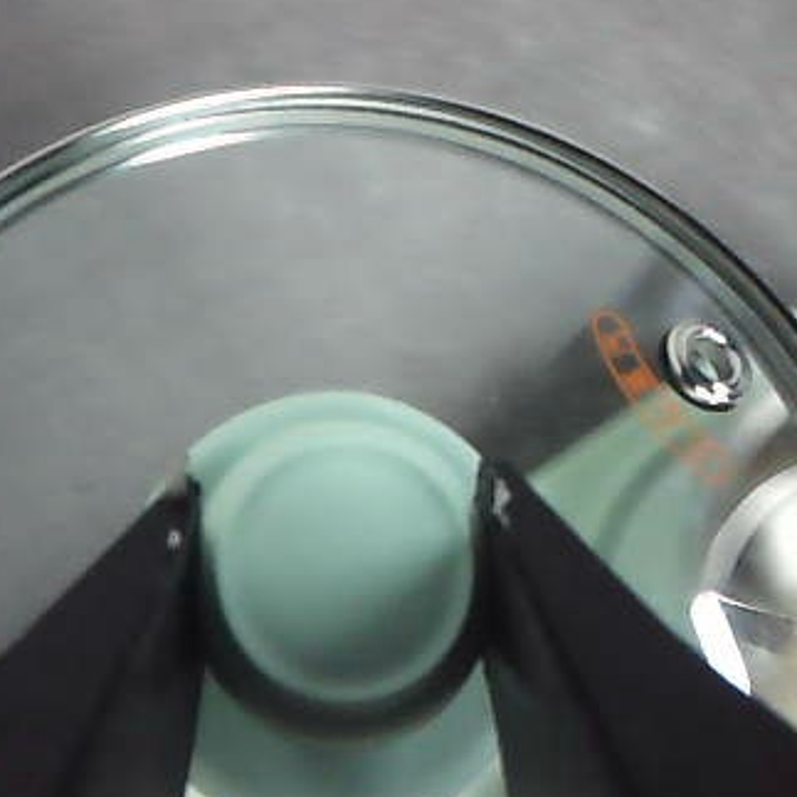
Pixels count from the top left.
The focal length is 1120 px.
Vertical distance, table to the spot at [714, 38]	0.0 cm
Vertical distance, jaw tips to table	25.9 cm
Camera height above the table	38.2 cm
